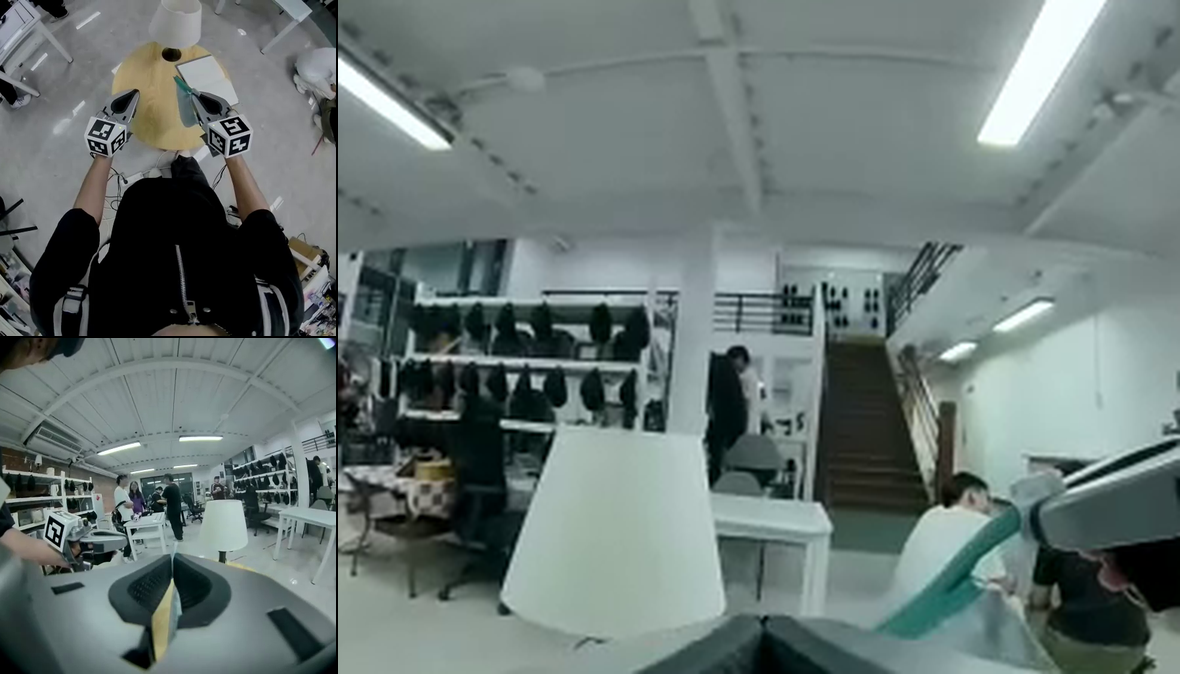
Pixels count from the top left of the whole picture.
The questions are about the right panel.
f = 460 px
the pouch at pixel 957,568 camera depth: 0.210 m
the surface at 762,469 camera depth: 3.435 m
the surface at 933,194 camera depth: 3.378 m
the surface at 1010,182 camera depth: 3.034 m
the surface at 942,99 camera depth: 2.369 m
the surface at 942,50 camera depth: 2.032 m
